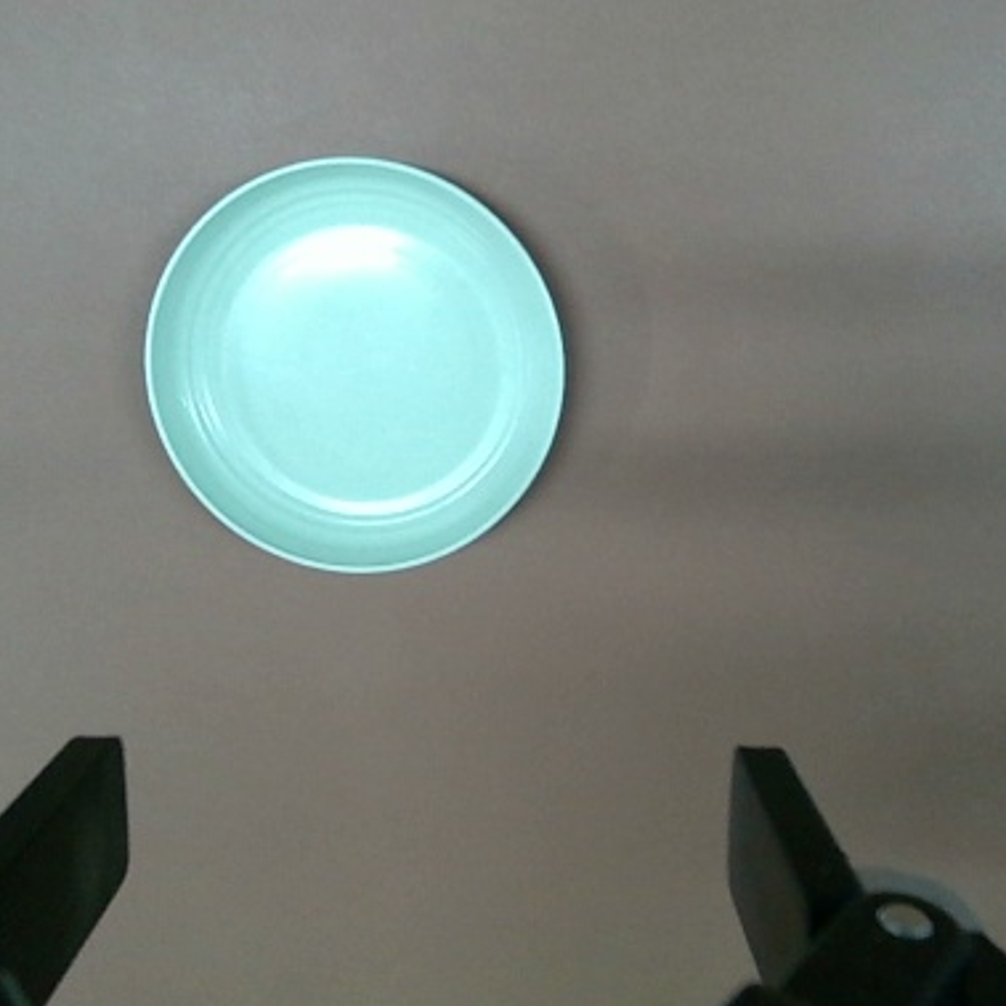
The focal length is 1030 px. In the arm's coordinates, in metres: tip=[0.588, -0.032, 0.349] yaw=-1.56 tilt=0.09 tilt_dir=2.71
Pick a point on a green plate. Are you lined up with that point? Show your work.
Green plate: at (357, 364)
Spot straight below the gripper: (502, 414)
Offset right in the image ≈ -0.071 m
Offset up in the image ≈ 0.025 m
Image right, in the arm's axes = (cos(yaw), sin(yaw)) = (cos(-1.56), sin(-1.56)) = (0.011, -1.000)
Image up, in the arm's axes = (-sin(yaw), cos(yaw)) = (1.000, 0.011)
Move = offset right × image right + offset up × image up = -0.071 × (0.011, -1.000) + 0.025 × (1.000, 0.011) = (0.024, 0.071) m
Goal = tip + move = (0.588, -0.032) + (0.024, 0.071) = (0.612, 0.039) m
Distance to move = √(0.024² + 0.071²) = 0.075 m
Lined up (within 0.02 m)? 0.075 ≥ 0.02, so no
